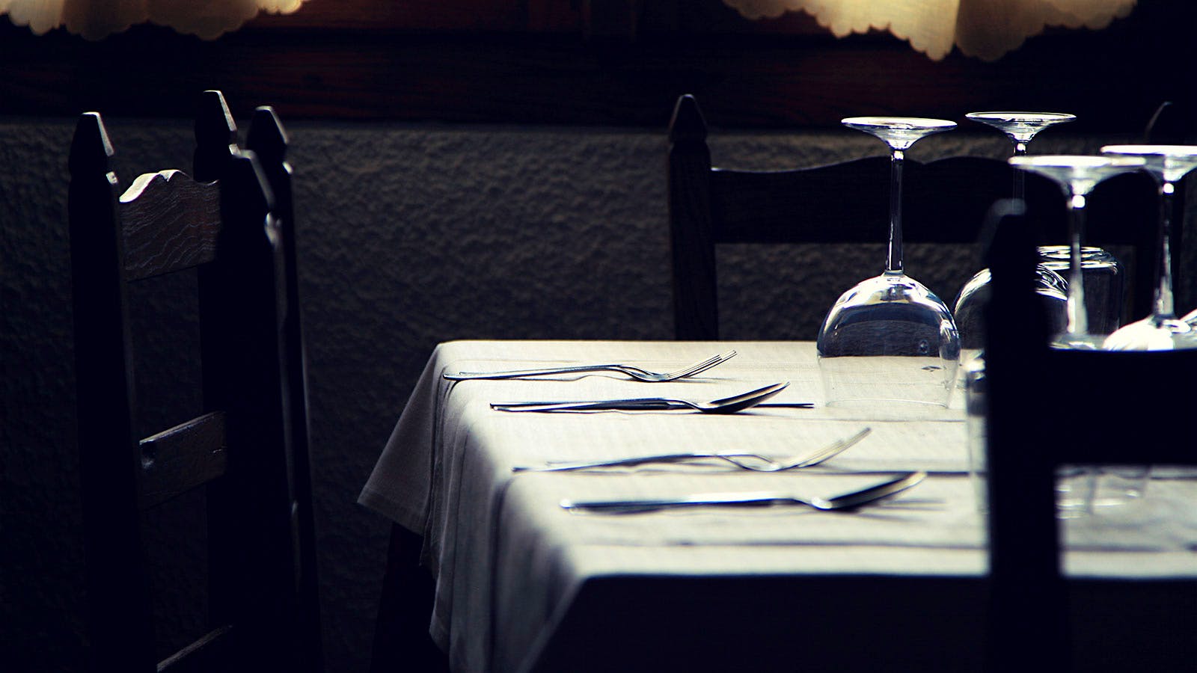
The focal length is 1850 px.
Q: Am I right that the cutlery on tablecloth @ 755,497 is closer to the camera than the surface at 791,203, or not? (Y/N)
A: Y
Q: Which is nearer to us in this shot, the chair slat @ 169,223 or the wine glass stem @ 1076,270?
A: The wine glass stem
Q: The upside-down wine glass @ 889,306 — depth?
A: 123.7cm
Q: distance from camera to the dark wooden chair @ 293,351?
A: 143.9cm
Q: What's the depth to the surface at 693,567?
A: 88.5cm
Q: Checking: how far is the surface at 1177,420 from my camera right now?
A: 82.6cm
